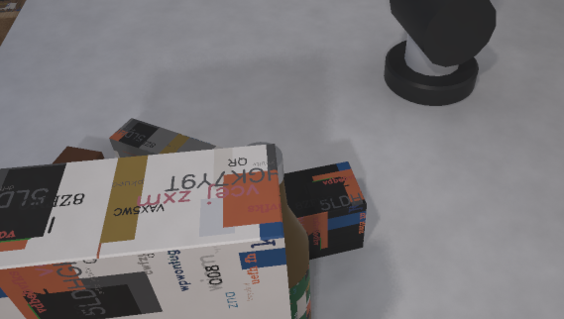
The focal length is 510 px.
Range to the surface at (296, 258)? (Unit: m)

Approx. 0.377 metres.

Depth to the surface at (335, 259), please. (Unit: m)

Approx. 0.544 metres.

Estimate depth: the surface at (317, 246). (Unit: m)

Approx. 0.531 metres.

